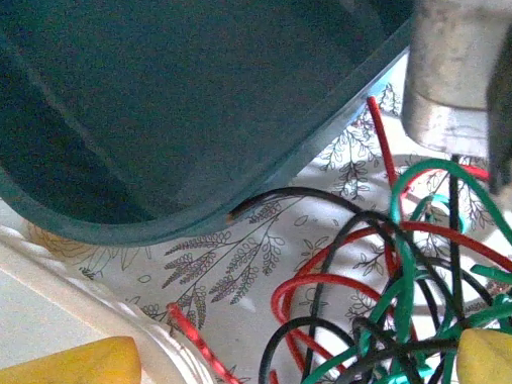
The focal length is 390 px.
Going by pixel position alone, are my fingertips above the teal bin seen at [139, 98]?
No.
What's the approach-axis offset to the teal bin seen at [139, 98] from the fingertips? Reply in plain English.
Around 11.5cm forward.
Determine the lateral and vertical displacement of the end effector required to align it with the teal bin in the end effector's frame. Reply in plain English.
Move 7.1cm to the left and 3.9cm up to align with the teal bin.
